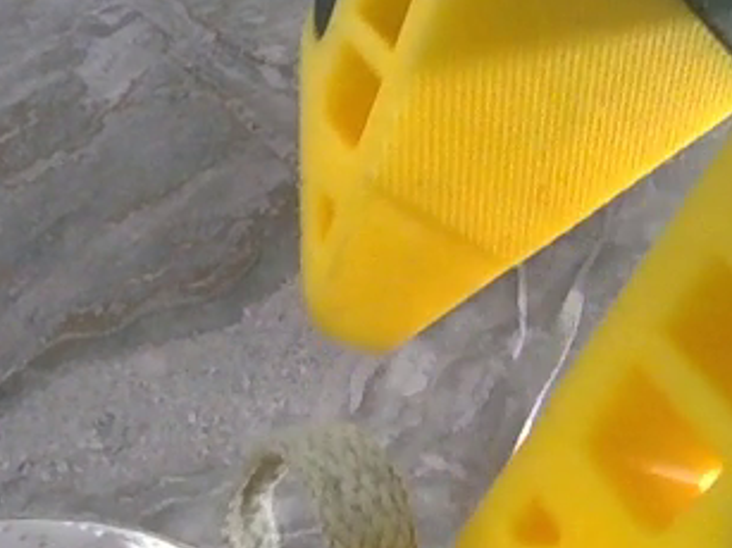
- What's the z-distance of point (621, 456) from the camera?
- 7.4 centimetres.
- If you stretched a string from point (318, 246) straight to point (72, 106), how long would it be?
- 33.1 centimetres.
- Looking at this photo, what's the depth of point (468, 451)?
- 31.8 centimetres.
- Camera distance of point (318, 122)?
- 11.3 centimetres.
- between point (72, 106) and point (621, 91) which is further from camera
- Point (72, 106).
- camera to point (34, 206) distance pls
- 37.8 centimetres.
